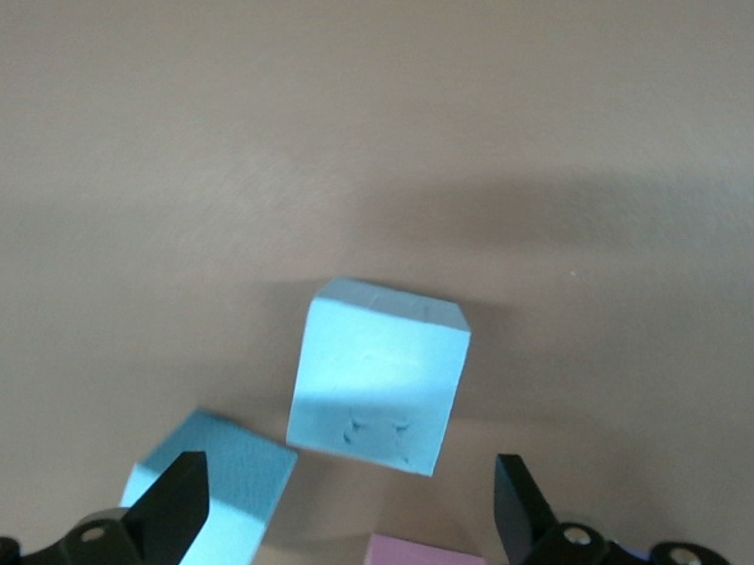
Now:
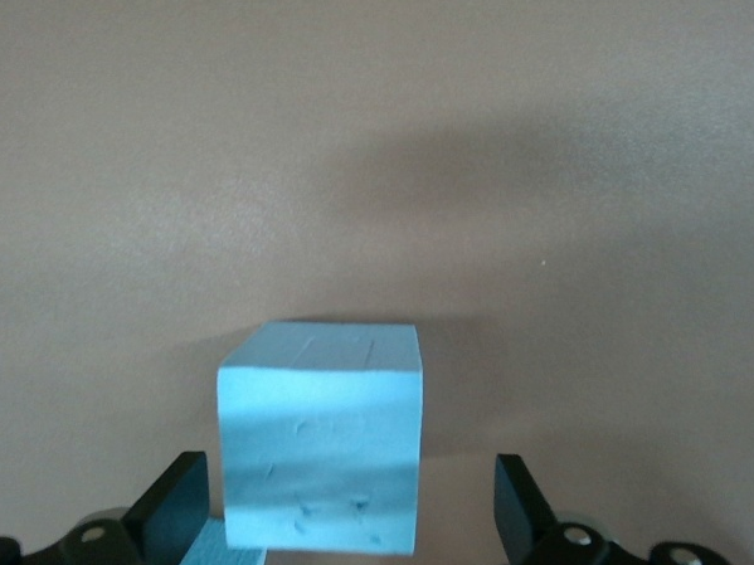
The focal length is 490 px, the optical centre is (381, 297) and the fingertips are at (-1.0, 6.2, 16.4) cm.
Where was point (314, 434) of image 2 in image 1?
[376, 365]
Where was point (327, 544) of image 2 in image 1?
[366, 455]
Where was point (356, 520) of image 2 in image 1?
[393, 440]
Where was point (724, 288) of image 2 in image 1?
[716, 322]
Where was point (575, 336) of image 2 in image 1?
[587, 339]
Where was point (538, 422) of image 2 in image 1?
[541, 404]
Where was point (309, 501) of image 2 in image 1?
[359, 418]
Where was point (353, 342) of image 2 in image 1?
[410, 304]
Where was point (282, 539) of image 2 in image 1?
[331, 444]
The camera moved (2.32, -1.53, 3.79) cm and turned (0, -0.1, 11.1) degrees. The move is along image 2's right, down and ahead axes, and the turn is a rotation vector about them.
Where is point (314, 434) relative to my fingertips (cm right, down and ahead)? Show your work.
Match in image 1: (376, 365)
Lens distortion: small
Corrected for the turn = (376, 365) rotated by (0, 0.1, -11.1) degrees = (390, 365)
Shift in x = 390 - 314 = 76 px
Pixels from centre = 390 - 381 = 9 px
Depth = (focal length × move right - pixels from centre × move ahead) / shift = (490 × 2.32 - 9 × 3.79) / 76 = (1136.8 - 34.11) / 76 = 1102.69 / 76 = 14.5 cm
Right of the camera = (x - centre x) × depth / focal length = (314 - 381) × 14.5 / 490 = -2.0 cm
Down from the camera = (y - centre y) × depth / focal length = (434 - 297) × 14.5 / 490 = 4.1 cm
Offset = (right, down, depth) - fingertips = (-2.0, 4.1, 14.5) - (-1.0, 6.2, 16.4) = (-1.0, -2.1, -1.9) cm
Would the fingertips close on that exact spot? no
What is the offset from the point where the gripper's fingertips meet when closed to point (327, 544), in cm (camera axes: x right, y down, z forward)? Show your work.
Match in image 1: (366, 455)
Lens distortion: small
Corrected for the turn = (366, 455) rotated by (0, 0.1, -11.1) degrees = (398, 455)
Shift in y = 455 - 544 = -89 px
Pixels from centre = 455 - 297 = 158 px
Depth = (focal length × move down - pixels from centre × move ahead) / shift = (490 × (-1.53) - 158 × 3.79) / (-89) = (-749.7 - 598.82) / (-89) = -1348.52 / (-89) = 15.2 cm
Right of the camera = (x - centre x) × depth / focal length = (327 - 381) × 15.2 / 490 = -1.7 cm
Down from the camera = (y - centre y) × depth / focal length = (544 - 297) × 15.2 / 490 = 7.7 cm
Offset = (right, down, depth) - fingertips = (-1.7, 7.7, 15.2) - (-1.0, 6.2, 16.4) = (-0.7, 1.5, -1.2) cm
Would the fingertips close on that exact spot? maybe
